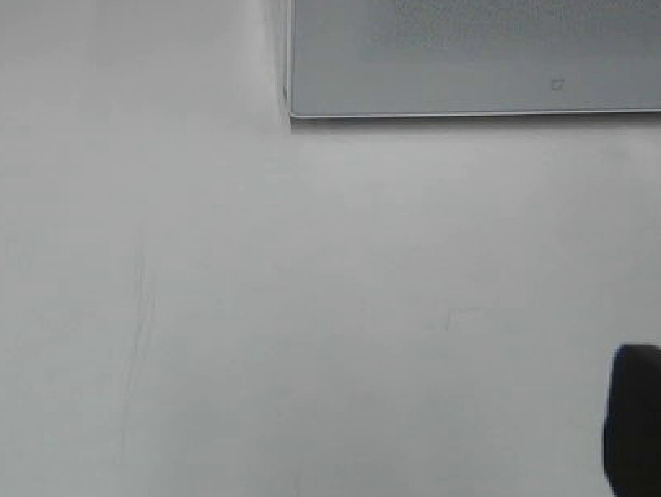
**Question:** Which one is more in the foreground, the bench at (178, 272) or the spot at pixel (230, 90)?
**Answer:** The bench at (178, 272).

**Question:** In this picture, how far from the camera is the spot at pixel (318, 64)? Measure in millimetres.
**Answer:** 481 millimetres.

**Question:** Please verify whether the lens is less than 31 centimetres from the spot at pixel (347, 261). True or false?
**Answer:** False.

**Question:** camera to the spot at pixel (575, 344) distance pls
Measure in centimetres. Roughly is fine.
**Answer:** 43 centimetres.

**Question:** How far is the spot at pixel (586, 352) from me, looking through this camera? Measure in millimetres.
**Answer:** 426 millimetres.

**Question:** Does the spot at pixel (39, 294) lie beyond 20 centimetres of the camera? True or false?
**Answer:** True.

